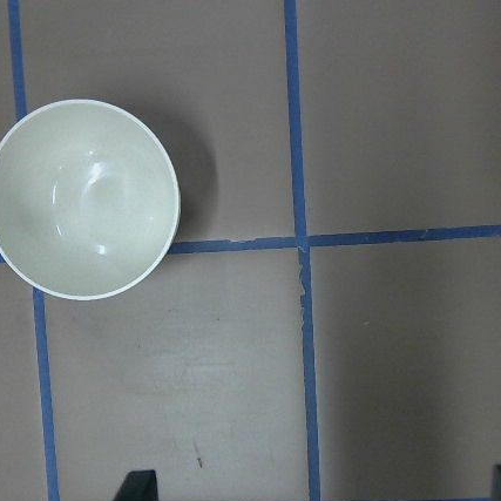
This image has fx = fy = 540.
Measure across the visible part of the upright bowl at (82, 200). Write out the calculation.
Real size ≈ 15.4 cm
Edges: (82, 100), (82, 300)
Size in pixels = 300 - 100 = 200 px
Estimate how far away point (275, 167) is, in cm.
46.5
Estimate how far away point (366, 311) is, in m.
0.47
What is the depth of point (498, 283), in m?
0.46
